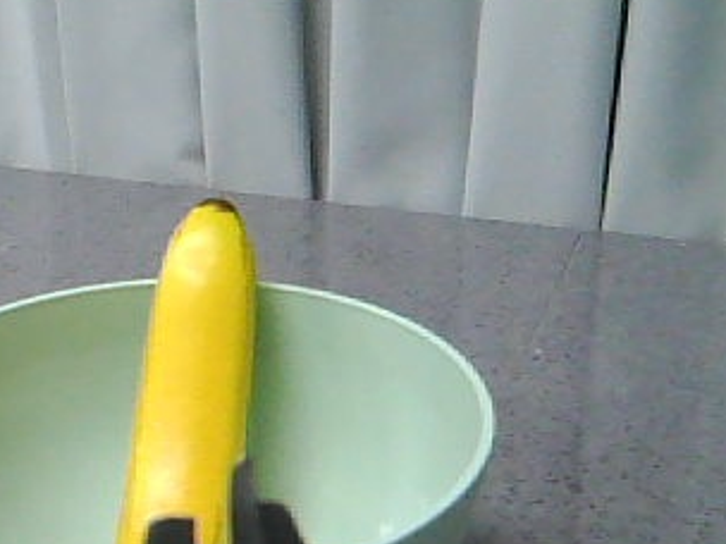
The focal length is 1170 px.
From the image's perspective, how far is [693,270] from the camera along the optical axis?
0.74 m

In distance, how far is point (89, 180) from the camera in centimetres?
88.7

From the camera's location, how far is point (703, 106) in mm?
766

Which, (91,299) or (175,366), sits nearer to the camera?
(175,366)

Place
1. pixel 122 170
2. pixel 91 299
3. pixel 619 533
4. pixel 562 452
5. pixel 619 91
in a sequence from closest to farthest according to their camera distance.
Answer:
pixel 91 299
pixel 619 533
pixel 562 452
pixel 619 91
pixel 122 170

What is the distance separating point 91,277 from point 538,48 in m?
0.32

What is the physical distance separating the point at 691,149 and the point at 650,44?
73mm

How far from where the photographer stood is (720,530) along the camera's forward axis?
0.48 m

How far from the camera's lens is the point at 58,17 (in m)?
0.86

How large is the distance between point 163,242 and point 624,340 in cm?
29.9

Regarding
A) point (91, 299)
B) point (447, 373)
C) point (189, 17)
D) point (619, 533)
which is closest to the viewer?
point (447, 373)

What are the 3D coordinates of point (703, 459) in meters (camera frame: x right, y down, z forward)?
(0.144, 0.081, 0.532)

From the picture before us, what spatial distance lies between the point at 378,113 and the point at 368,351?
42.0 centimetres

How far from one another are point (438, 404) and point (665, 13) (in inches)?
16.95

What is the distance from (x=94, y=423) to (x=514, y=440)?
0.20 meters

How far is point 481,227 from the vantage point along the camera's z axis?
807 millimetres

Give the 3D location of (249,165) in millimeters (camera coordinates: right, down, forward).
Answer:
(-83, -78, 859)

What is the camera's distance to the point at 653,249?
0.77m

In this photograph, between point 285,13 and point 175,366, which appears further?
point 285,13

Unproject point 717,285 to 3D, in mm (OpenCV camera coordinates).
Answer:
(203, 8, 721)

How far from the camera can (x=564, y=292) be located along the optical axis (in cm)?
70.4

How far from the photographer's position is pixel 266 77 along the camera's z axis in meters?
0.83
